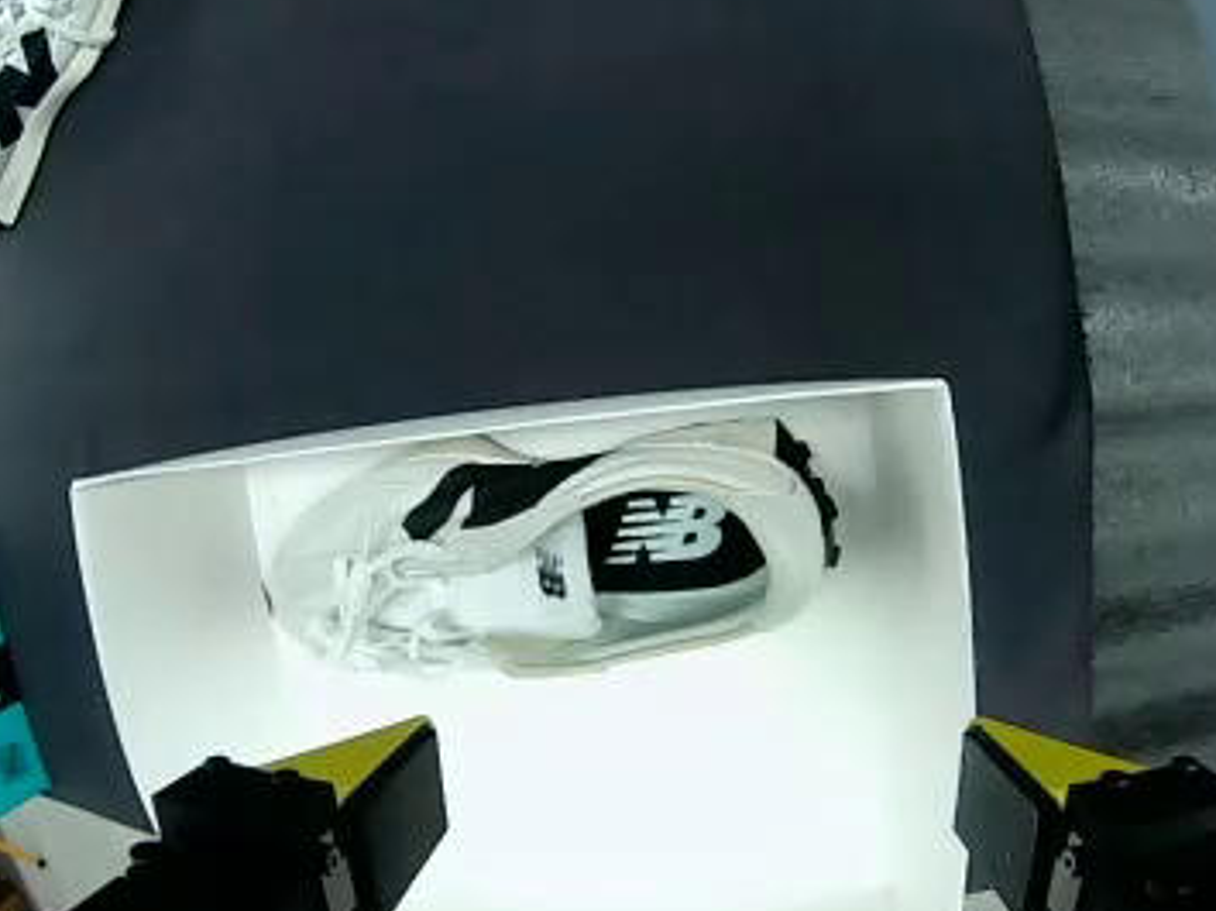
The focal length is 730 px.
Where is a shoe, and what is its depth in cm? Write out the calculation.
Position in the image: (472, 551)
Opposite edges: (544, 462), (558, 671)
Apparent size = √((558 - 544)² + (671 - 462)²) = 209 px
Real size ≈ 8.8 cm
Depth = focal length · real size / apparent size = 730 · 8.8 / 209 = 30.7 cm
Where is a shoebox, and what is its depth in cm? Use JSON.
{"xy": [692, 871], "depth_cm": 37.9}
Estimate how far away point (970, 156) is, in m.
0.33
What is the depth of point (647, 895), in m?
0.38
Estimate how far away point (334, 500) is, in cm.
32.9
